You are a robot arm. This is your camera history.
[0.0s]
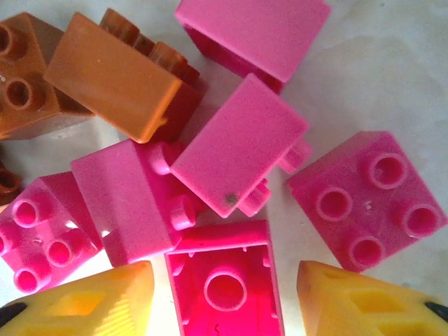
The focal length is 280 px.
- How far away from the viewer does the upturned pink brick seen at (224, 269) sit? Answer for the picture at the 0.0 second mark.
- Approximately 82 millimeters
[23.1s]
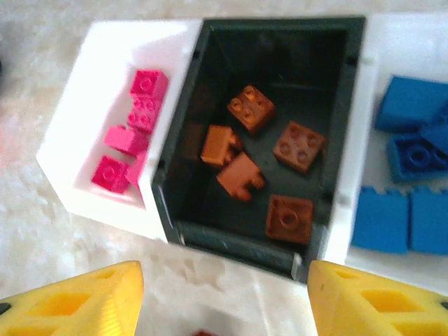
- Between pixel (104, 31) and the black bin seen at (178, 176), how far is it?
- Approximately 166 millimeters
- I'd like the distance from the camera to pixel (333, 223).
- Approximately 151 millimeters
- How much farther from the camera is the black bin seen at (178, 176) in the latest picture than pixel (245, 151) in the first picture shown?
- 143 millimeters
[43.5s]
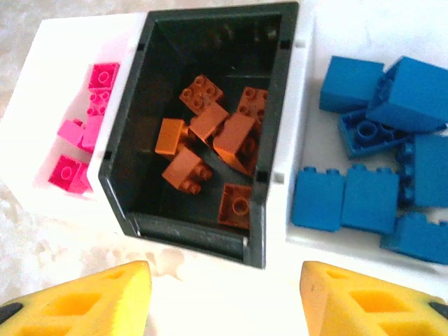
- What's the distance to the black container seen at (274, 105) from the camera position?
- Approximately 169 millimeters
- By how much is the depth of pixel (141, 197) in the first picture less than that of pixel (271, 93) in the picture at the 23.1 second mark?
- 196 millimeters
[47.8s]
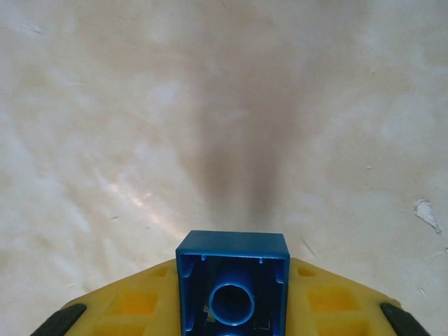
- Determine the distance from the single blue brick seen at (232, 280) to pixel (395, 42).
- Approximately 97 millimeters
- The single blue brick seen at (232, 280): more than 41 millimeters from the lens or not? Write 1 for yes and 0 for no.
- 1
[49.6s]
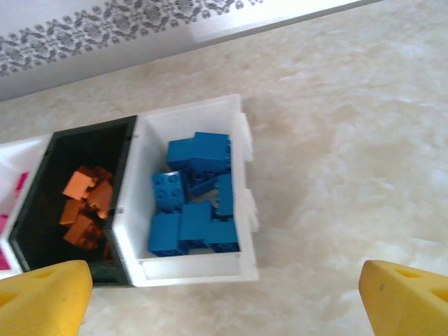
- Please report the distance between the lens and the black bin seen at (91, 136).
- Approximately 337 millimeters
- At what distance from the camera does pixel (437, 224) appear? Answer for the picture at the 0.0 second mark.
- Approximately 72 millimeters
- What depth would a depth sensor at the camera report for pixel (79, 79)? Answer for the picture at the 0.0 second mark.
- Approximately 69 millimeters
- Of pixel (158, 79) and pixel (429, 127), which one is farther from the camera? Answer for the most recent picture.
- Pixel (158, 79)
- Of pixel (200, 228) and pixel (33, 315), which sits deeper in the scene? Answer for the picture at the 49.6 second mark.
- Pixel (200, 228)
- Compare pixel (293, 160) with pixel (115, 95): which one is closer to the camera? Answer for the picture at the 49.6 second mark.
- Pixel (293, 160)
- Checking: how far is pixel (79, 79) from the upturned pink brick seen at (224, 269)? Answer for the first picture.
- Approximately 65 millimeters
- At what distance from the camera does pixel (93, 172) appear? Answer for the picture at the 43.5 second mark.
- Approximately 196 millimeters
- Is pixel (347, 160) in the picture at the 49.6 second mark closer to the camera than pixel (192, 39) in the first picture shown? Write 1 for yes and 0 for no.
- 0
